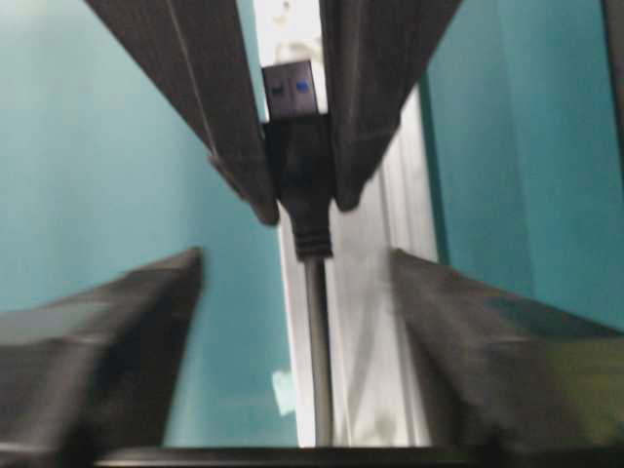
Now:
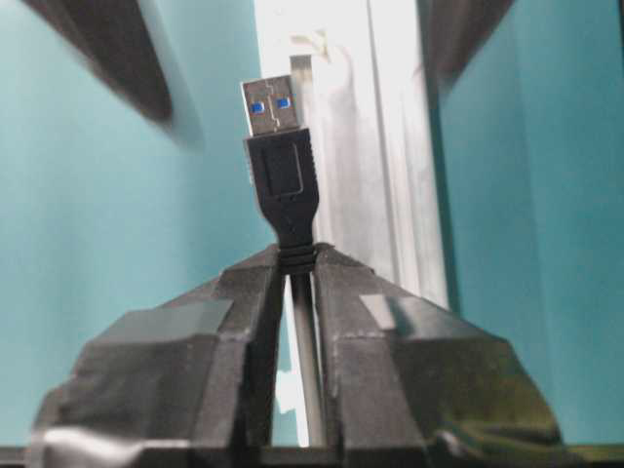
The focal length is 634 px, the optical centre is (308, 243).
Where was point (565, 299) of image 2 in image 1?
[559, 297]
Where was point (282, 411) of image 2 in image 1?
[282, 412]
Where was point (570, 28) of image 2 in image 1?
[555, 39]
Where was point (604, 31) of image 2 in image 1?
[587, 42]
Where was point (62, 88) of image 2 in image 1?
[71, 98]
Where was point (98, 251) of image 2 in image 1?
[103, 253]
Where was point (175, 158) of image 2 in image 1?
[178, 163]
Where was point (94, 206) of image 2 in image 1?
[99, 209]
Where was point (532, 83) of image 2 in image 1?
[520, 90]
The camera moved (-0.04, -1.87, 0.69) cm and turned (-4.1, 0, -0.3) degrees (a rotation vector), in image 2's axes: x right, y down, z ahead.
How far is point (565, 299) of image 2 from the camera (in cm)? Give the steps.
Same point in image 1: (559, 297)
Lens distortion: small
Corrected for the turn = (559, 297) rotated by (4.1, 0, 0.3) degrees = (558, 253)
Disparity in y = 253 - 299 = -46 px
Pixels from centre = 253 - 243 = 10 px
Depth = (focal length * move down - pixels from centre * move ahead) / disparity = (634 * (-1.87) - 10 * 0.69) / (-46) = (-1185.58 - 6.9) / (-46) = -1192.48 / (-46) = 25.9 cm
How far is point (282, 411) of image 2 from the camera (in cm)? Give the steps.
Same point in image 1: (282, 412)
Lens distortion: small
Corrected for the turn = (282, 412) rotated by (4.1, 0, 0.3) degrees = (282, 364)
Disparity in y = 364 - 411 = -47 px
Pixels from centre = 364 - 243 = 121 px
Depth = (focal length * move down - pixels from centre * move ahead) / disparity = (634 * (-1.87) - 121 * 0.69) / (-47) = (-1185.58 - 83.49) / (-47) = -1269.07 / (-47) = 27.0 cm
